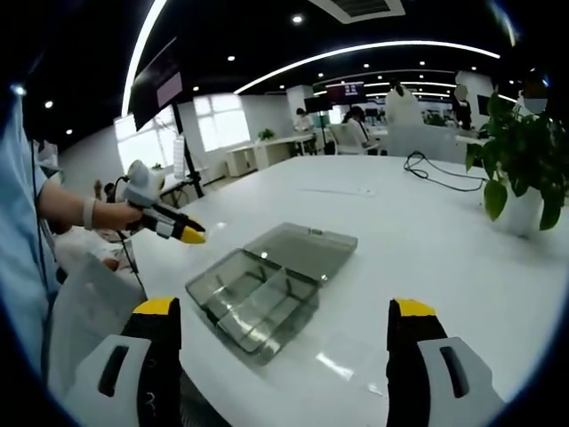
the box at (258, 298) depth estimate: 23.6cm
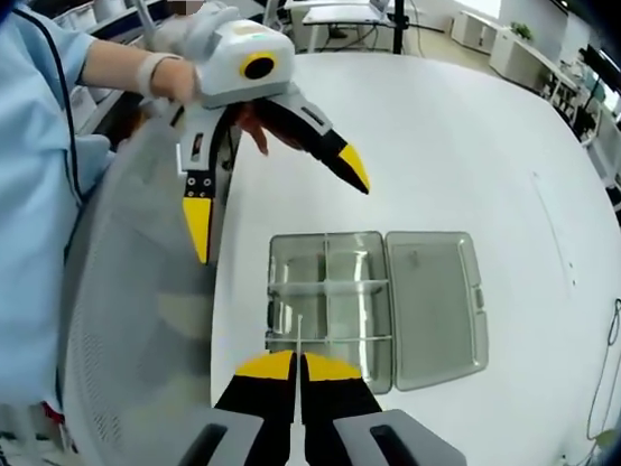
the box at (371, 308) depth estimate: 24.3cm
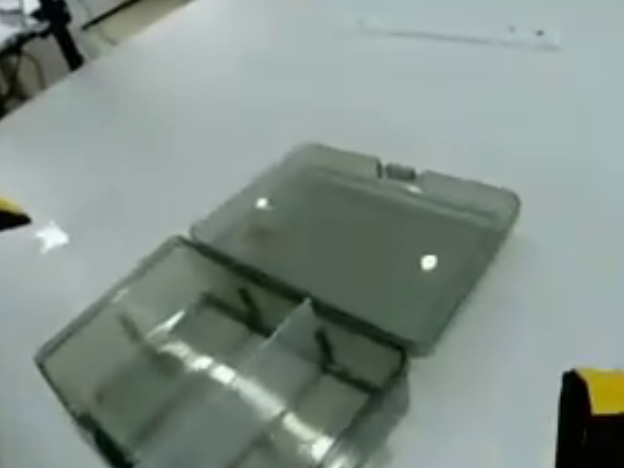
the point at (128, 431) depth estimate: 24.6cm
